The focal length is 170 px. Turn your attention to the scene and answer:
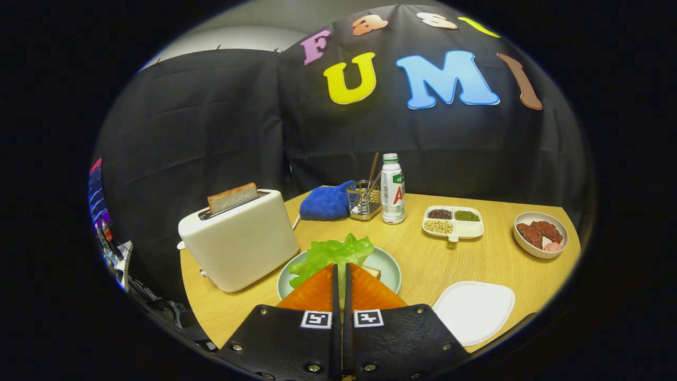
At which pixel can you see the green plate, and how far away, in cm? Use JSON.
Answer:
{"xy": [389, 264], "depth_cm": 27.7}

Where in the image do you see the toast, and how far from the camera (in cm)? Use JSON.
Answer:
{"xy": [232, 197], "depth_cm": 29.3}

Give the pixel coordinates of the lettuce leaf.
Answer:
(332, 253)

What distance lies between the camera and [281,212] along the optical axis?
0.321 m

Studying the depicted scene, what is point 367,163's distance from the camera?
756 mm

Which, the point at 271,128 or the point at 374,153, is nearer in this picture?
the point at 374,153

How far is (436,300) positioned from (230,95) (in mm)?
1387

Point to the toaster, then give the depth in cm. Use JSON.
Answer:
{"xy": [240, 241], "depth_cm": 25.0}

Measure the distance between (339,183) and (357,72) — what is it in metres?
0.665

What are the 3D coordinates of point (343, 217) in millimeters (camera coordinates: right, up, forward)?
(-3, -72, 531)

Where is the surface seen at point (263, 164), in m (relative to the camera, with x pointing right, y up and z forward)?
(-0.527, 0.243, 1.029)

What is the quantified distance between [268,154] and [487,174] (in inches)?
46.81

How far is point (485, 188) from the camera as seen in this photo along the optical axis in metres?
0.475

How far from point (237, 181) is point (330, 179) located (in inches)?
22.88

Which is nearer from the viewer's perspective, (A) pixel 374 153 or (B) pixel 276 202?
(B) pixel 276 202

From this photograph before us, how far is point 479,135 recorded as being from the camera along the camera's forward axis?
418 mm

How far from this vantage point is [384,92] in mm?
576

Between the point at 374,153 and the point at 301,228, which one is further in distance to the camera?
the point at 374,153

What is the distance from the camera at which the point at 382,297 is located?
3.39 inches

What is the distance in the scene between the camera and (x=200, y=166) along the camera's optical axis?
725 mm

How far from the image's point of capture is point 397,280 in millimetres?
229
